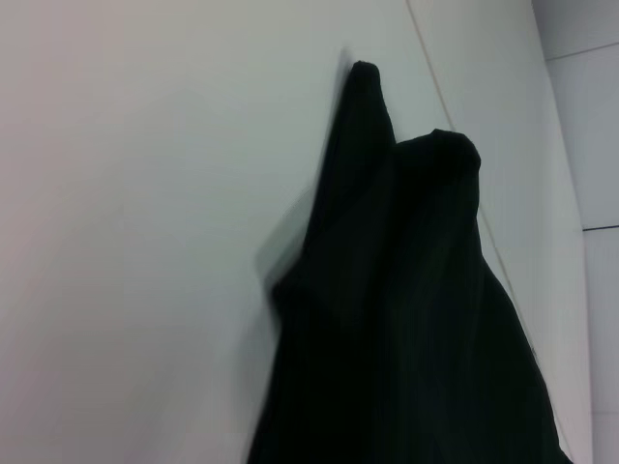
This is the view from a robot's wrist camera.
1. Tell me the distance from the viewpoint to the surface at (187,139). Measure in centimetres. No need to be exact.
16
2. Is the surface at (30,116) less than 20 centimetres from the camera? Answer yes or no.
Yes.
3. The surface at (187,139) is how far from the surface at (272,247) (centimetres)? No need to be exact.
5
